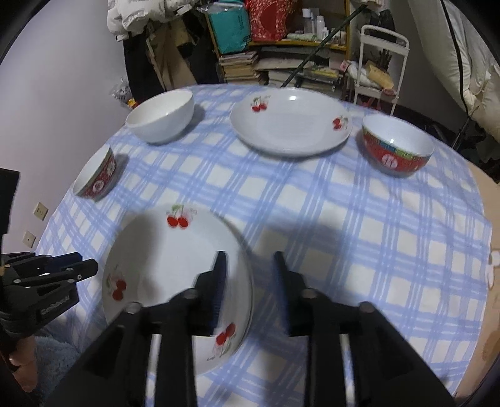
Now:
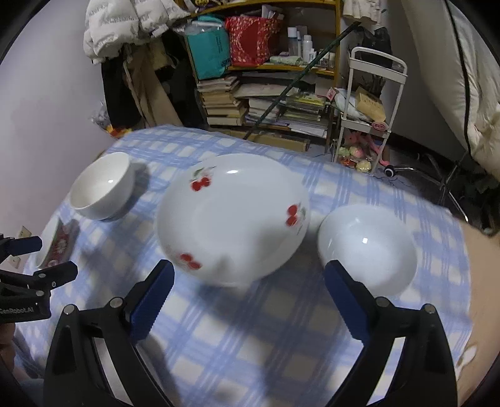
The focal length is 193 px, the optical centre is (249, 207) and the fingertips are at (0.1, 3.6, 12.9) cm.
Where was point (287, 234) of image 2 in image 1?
[336, 134]
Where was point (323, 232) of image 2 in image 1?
[362, 133]
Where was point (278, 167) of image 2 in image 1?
[322, 96]
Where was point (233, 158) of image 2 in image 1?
[283, 91]
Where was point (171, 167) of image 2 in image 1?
[225, 102]
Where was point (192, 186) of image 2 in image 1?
[253, 109]
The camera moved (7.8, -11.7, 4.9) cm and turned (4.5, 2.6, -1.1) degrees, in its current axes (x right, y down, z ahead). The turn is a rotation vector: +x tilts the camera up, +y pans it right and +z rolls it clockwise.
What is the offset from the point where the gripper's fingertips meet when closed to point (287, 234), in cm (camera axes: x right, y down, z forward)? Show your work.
Same point in image 1: (336, 134)
Lens distortion: too large to triangulate
Depth by eye ≈ 21.6 cm
Right of the camera = (x - centre x) · depth / focal length = (287 - 249) · 21.6 / 193 = 4.3 cm
Down from the camera = (y - centre y) · depth / focal length = (234 - 207) · 21.6 / 193 = 3.0 cm
From the fingertips = (right, down, depth) - fingertips = (4.3, 3.0, 21.6) - (0.1, 3.6, 12.9) = (4.2, -0.6, 8.7) cm
Would the fingertips close on that exact spot? no
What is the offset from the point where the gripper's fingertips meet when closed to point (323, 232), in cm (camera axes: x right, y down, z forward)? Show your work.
Same point in image 1: (362, 133)
Lens distortion: too large to triangulate
Depth by eye ≈ 17.4 cm
Right of the camera ≈ 7.1 cm
Down from the camera ≈ 2.4 cm
From the fingertips = (right, down, depth) - fingertips = (7.1, 2.4, 17.4) - (0.1, 3.6, 12.9) = (7.0, -1.2, 4.5) cm
Would the fingertips close on that exact spot? no
